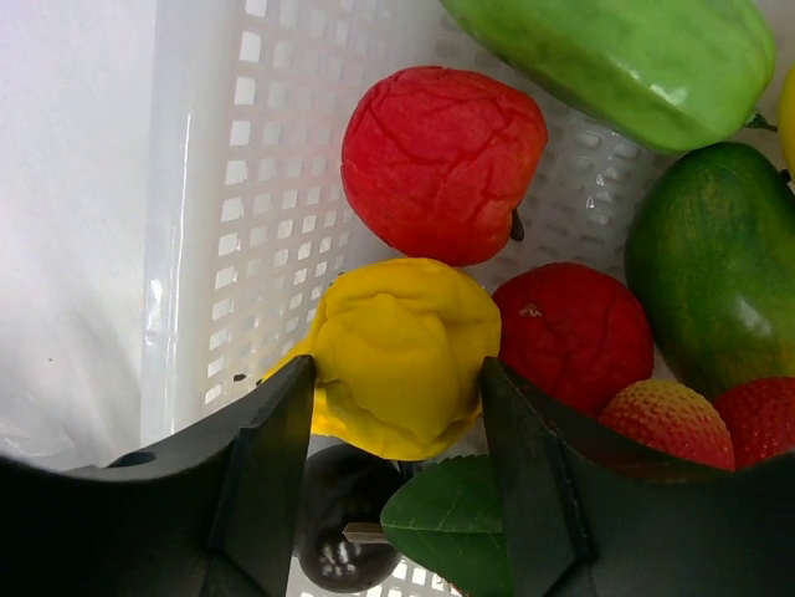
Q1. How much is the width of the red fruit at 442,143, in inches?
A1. 2.3

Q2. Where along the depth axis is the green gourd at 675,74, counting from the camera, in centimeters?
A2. 13.9

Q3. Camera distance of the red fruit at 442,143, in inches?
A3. 5.5

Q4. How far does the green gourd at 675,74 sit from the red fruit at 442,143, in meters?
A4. 0.070

